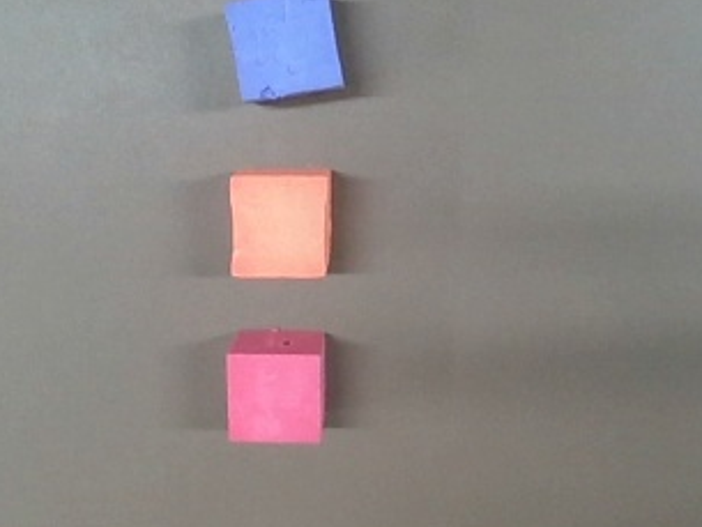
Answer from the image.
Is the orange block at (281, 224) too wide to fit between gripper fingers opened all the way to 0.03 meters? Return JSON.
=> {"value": true}
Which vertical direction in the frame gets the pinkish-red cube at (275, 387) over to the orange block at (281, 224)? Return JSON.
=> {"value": "up"}
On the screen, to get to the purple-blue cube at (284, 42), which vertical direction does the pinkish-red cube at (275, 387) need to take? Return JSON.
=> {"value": "up"}
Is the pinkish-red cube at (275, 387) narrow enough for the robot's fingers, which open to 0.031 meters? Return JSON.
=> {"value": false}
